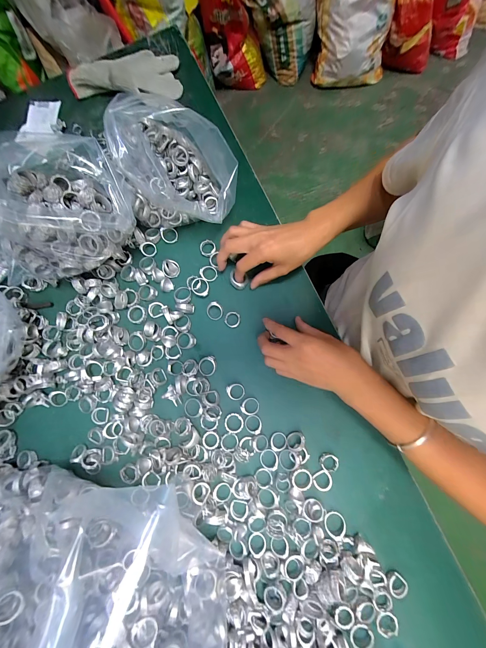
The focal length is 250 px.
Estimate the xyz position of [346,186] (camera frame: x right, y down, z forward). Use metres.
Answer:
(0.514, -0.684, 1.270)

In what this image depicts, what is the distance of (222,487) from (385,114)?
1.75 metres

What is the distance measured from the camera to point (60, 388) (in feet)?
1.21

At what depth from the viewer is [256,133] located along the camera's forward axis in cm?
129.8

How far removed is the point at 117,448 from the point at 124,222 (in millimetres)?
302

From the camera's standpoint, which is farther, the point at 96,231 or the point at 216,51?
the point at 216,51

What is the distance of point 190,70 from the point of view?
46.3cm

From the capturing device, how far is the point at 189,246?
1.322ft

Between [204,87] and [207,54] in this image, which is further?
[207,54]

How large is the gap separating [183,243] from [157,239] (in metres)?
0.04

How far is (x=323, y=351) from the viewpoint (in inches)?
11.61

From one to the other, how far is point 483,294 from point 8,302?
53.0 centimetres

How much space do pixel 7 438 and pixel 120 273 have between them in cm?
27.8

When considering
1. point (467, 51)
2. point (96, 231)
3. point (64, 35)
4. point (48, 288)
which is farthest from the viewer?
point (467, 51)

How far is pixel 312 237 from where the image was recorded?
1.067ft

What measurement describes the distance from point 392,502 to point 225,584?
0.737 feet

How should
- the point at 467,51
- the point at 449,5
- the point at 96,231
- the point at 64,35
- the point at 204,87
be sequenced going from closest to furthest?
the point at 96,231 → the point at 204,87 → the point at 64,35 → the point at 449,5 → the point at 467,51

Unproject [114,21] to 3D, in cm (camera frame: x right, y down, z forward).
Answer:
(-51.0, -119.9, 101.0)

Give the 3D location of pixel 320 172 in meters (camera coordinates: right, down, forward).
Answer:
(0.393, -0.762, 1.285)

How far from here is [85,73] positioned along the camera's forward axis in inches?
17.02

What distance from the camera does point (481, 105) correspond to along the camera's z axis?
0.557 feet

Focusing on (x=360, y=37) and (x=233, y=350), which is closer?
(x=233, y=350)

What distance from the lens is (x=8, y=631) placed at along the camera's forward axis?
0.777 ft
